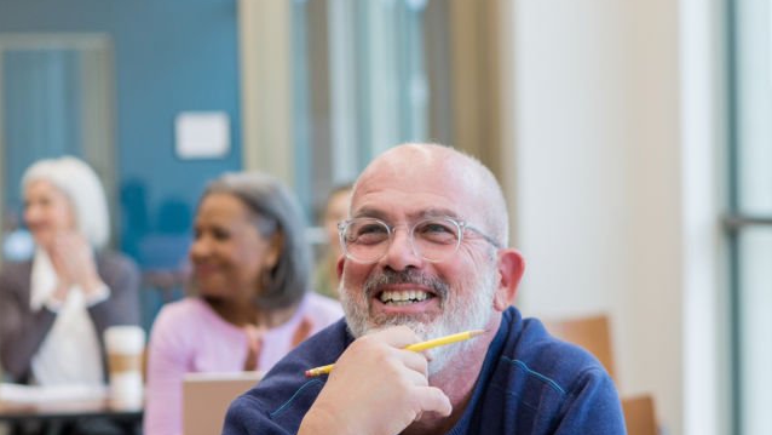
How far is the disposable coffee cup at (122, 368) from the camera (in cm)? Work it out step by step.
Endpoints: (124, 325), (124, 410)
Real size ~ 26.5 cm
Size in pixels = 410 - 325 = 85 px
Focal length ~ 1510 px
Distance = focal length * real size / size in pixels = 1510 * 26.5 / 85 = 470.8 cm
